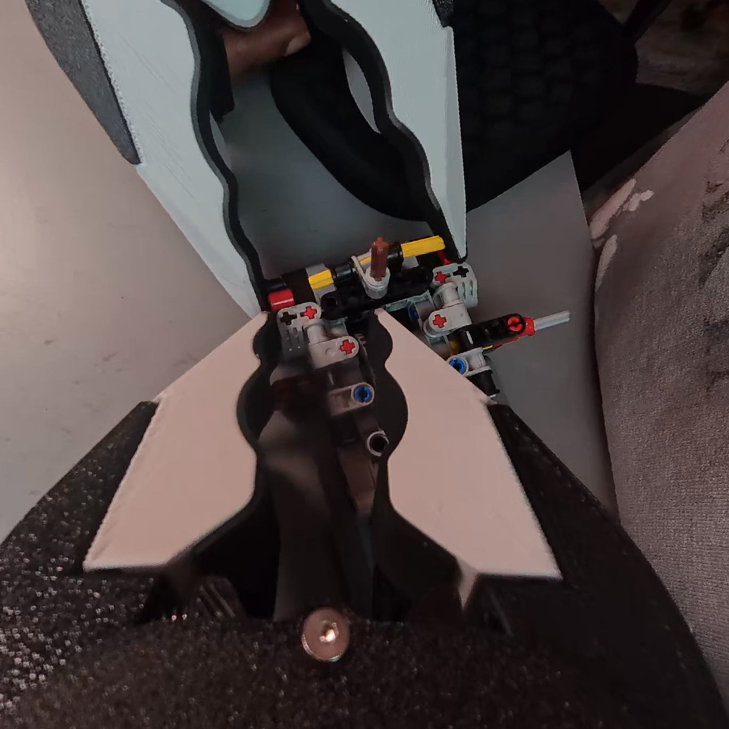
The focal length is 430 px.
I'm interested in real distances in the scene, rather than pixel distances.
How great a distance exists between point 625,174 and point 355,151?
151mm

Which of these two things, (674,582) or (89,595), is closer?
(89,595)

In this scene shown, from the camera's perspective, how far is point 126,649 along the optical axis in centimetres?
4.8

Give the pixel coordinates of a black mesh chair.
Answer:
(533, 66)

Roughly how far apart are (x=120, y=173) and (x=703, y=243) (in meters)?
0.221

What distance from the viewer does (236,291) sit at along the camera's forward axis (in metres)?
0.139

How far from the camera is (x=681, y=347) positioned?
0.161 metres

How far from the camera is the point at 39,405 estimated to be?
0.454 feet

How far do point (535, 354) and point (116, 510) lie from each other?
0.166 meters

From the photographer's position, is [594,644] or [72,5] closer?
[594,644]

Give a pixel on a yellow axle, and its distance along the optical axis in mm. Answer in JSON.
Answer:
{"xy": [422, 246], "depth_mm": 144}

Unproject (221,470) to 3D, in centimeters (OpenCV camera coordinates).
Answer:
(-2.6, 1.9, 7.6)

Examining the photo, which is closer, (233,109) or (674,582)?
(674,582)

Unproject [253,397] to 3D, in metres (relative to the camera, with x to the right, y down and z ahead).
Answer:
(-0.026, 0.007, 0.097)

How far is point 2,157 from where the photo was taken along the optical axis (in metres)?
0.160

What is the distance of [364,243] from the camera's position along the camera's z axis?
0.185 m

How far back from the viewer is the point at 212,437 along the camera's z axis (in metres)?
0.083

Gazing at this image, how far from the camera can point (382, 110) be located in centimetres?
12.6

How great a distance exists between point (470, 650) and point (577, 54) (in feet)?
0.854
